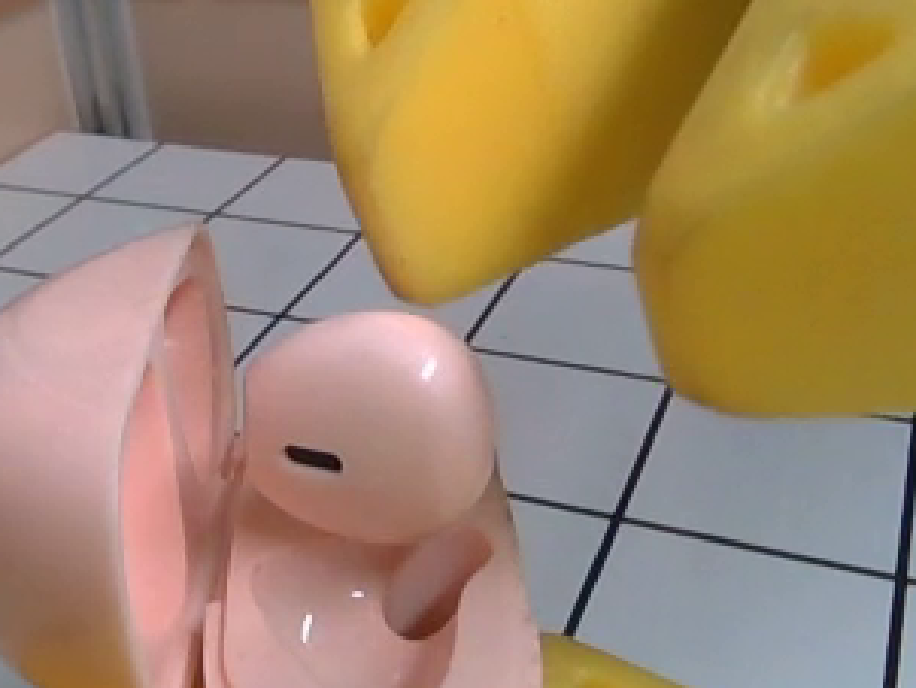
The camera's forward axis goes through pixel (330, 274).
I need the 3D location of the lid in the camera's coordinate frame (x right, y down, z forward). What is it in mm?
(-15, 10, 69)

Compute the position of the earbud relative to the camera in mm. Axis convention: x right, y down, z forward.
(2, 9, 75)

